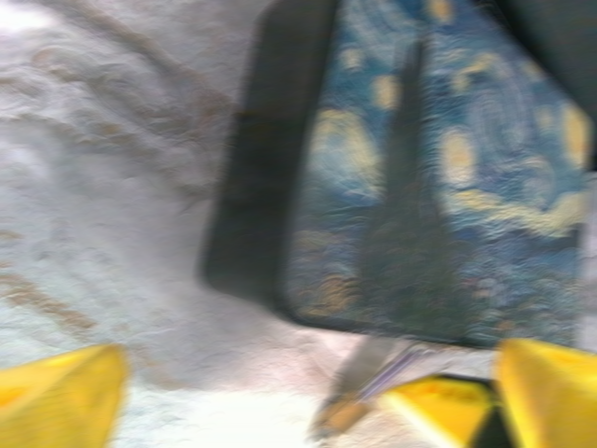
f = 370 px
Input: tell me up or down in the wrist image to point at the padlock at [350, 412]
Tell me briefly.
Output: It has to go down to point at the padlock at [350, 412].
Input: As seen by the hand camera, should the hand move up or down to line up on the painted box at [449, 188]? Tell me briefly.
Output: It's up.
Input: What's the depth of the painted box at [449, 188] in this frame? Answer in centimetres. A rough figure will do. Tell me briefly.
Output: About 18 cm from the camera.
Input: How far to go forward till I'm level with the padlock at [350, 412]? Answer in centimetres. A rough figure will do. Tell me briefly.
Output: 8 cm ahead.
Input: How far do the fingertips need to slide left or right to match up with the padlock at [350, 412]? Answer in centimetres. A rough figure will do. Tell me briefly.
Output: Roughly 3 cm to the right.
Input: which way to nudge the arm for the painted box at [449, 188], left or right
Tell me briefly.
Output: From what I can see, right.
